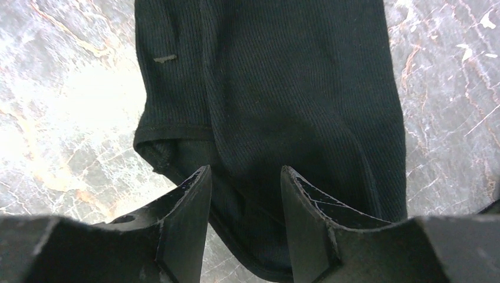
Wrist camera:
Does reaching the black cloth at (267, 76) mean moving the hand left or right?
Right

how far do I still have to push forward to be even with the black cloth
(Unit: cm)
Approximately 4.1 cm

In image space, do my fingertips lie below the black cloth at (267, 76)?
Yes

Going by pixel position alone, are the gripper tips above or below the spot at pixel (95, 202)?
Above

